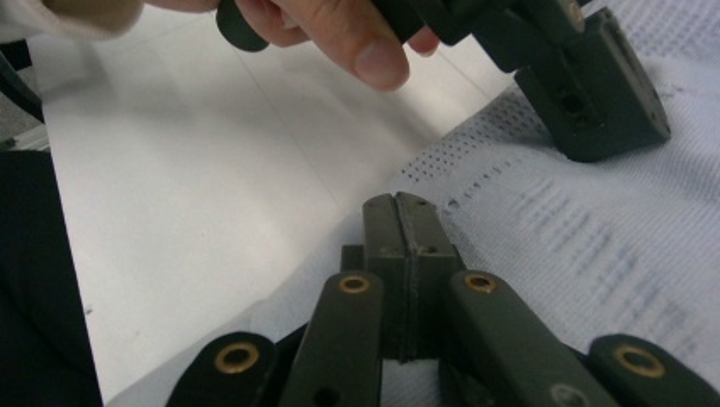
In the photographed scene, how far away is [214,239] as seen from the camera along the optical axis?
158 millimetres

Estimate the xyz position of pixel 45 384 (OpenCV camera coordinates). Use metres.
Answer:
(-0.191, 0.110, 0.223)

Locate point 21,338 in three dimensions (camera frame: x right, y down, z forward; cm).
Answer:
(-21.0, 8.4, 22.8)

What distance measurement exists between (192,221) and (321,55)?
0.11 metres

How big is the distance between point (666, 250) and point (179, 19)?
0.884ft

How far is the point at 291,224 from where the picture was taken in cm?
15.9

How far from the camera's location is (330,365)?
0.05m

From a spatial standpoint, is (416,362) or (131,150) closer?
(416,362)

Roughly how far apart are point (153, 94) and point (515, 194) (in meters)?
0.19

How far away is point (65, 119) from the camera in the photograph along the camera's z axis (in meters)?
0.20

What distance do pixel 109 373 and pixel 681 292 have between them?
18.3cm

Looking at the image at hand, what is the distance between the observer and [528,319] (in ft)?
0.20

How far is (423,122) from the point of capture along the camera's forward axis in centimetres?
17.8

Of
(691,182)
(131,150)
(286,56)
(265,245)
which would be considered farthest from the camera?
(286,56)

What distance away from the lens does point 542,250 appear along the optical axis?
0.339 ft

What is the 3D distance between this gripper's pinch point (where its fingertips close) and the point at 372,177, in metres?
0.06

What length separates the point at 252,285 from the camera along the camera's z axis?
148 mm

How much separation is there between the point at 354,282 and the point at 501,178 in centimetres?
7.7

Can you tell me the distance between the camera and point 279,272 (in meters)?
0.15

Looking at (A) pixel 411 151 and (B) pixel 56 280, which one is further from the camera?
(B) pixel 56 280

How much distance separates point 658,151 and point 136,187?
0.22 metres

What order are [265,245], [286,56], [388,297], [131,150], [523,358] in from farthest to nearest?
[286,56] → [131,150] → [265,245] → [388,297] → [523,358]

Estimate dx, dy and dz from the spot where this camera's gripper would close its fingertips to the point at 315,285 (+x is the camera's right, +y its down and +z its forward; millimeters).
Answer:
(-23, 20, 7)

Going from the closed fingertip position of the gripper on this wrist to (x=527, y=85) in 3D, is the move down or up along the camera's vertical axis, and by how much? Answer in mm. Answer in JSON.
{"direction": "up", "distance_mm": 45}

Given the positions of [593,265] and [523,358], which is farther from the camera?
[593,265]

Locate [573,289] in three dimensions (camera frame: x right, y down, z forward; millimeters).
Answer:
(56, 23, 95)

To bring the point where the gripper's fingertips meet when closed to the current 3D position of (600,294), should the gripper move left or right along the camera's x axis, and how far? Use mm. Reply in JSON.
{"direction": "right", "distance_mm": 53}
